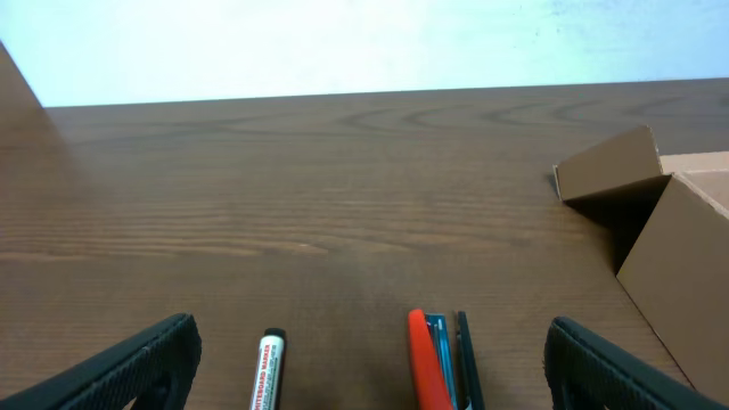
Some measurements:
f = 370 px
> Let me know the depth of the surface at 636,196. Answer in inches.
Somewhere near 11.7 in.
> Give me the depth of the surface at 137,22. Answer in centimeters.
Around 52.5 cm.
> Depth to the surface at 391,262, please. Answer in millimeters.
Around 316 mm.
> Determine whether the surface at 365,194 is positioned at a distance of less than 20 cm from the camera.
nope
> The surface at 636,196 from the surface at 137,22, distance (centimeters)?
64.7 cm or so.
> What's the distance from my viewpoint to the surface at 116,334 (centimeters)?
The camera is 27.3 cm from the surface at 116,334.
